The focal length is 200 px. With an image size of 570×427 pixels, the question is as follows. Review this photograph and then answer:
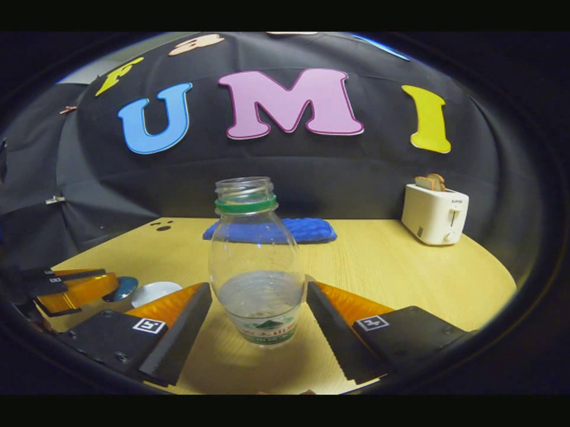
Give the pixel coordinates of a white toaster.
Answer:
(434, 213)

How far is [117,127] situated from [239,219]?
65.4cm

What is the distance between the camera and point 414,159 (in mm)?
487

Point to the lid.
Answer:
[125, 289]

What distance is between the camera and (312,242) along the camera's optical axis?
0.477 m

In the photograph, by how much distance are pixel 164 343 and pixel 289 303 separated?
96 millimetres

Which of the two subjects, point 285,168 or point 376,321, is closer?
point 376,321

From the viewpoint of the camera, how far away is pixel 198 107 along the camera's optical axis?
1.402 ft

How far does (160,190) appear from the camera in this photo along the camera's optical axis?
1.815 ft

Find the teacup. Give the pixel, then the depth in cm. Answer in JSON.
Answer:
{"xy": [155, 291], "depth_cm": 18.9}

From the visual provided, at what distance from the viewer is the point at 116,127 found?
0.364 m

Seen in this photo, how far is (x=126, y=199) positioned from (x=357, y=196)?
0.808m

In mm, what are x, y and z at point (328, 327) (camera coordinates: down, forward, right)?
(81, 97, 30)

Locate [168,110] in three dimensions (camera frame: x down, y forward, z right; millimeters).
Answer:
(-365, 410, -333)

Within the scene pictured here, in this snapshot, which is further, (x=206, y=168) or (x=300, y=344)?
(x=206, y=168)

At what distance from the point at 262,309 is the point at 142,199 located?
2.179ft

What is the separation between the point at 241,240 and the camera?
0.112 m

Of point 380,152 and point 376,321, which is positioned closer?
point 376,321

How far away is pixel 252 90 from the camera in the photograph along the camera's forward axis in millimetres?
403

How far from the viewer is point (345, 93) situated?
40.2 cm
